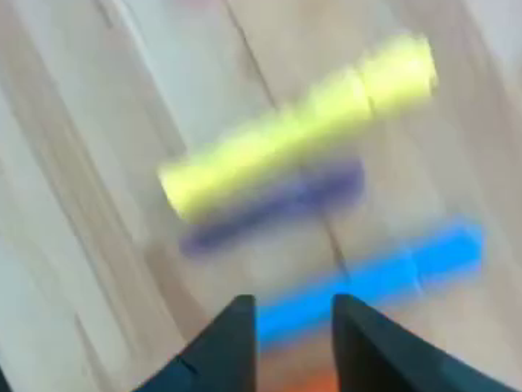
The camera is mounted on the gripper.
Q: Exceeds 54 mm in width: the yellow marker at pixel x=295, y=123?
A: nope
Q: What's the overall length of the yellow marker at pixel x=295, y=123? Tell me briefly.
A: around 131 mm
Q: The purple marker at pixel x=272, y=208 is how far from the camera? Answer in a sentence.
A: I'd estimate 219 mm.
